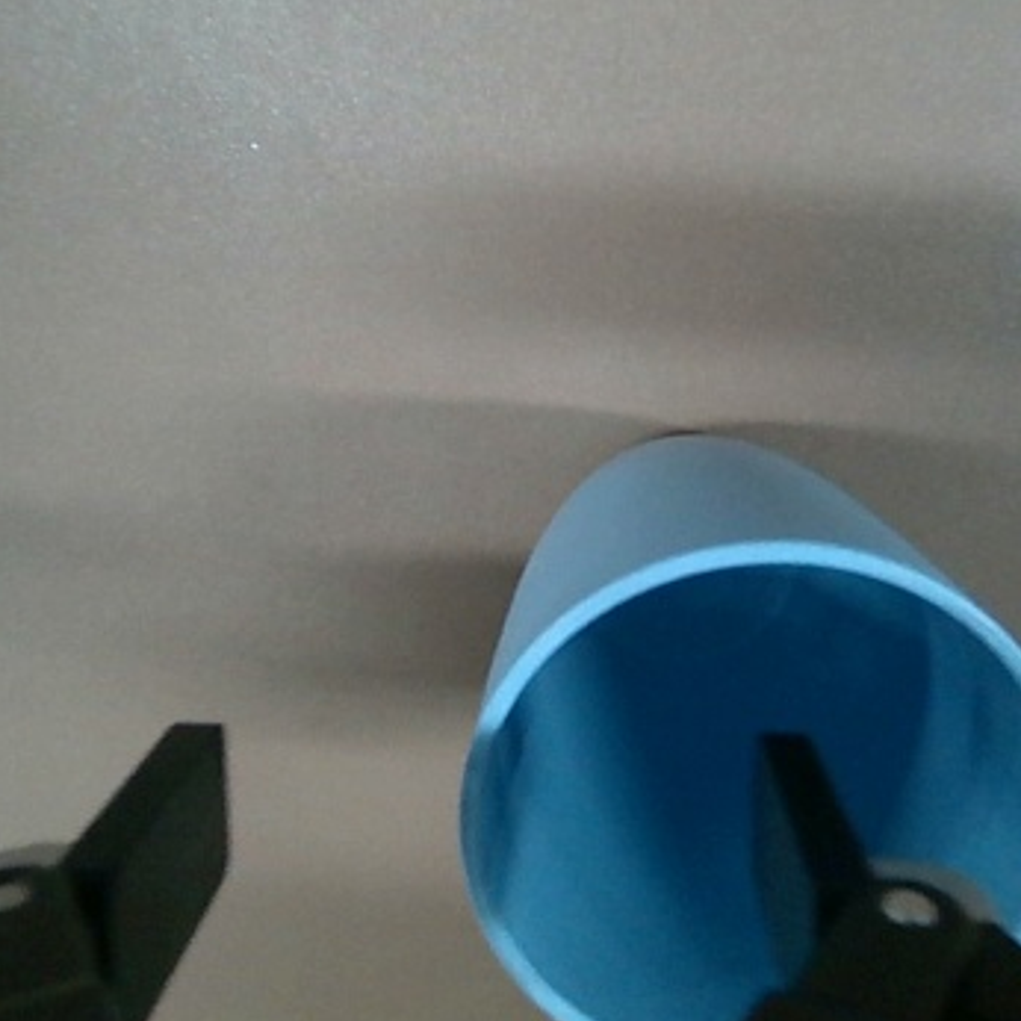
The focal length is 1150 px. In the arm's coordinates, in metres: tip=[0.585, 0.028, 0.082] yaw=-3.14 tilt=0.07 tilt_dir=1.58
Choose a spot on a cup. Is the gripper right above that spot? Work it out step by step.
Cup: at (627, 638)
Where the gripper would land: (489, 816)
Gap right in the image ≈ 0.025 m
Gap up in the image ≈ -0.008 m, after correcting for the viewing angle (in raw pixels, the point is above the landing spot)
Image right, in the arm's axes = (cos(yaw), sin(yaw)) = (cos(-3.14), sin(-3.14)) = (-1.000, -0.002)
Image up, in the arm's axes = (-sin(yaw), cos(yaw)) = (0.002, -1.000)
Move = gap right * image right + gap up * image up = 0.025 * (-1.000, -0.002) + (-0.008) * (0.002, -1.000) = (-0.025, 0.008) m
Target = tip + move = (0.585, 0.028) + (-0.025, 0.008) = (0.560, 0.036) m
Distance to move = sqrt((-0.025)^2 + 0.008^2) = 0.026 m
Lined up (within 0.02 m)? 0.026 >= 0.02, so no
